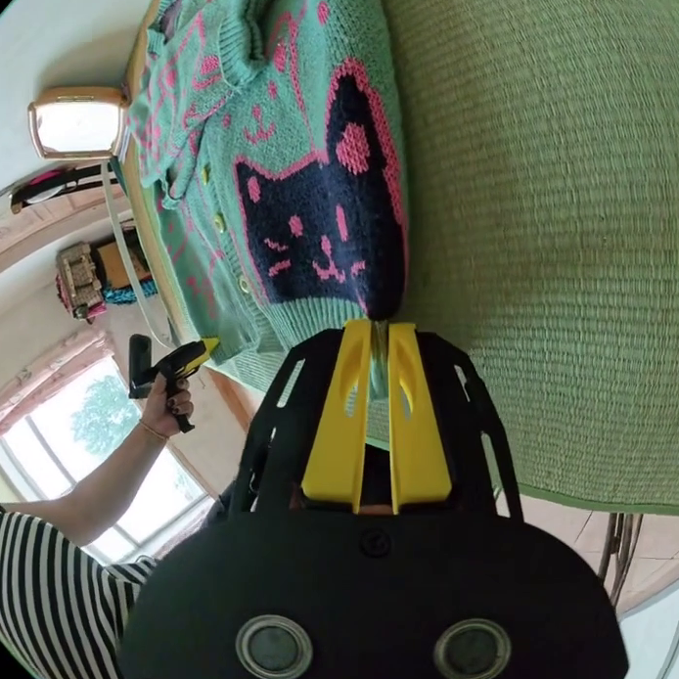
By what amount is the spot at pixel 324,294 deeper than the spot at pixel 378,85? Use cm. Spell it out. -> eleven centimetres
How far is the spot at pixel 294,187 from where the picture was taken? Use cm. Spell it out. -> seventeen centimetres
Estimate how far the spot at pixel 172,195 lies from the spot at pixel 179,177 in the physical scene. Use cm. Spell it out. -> five centimetres
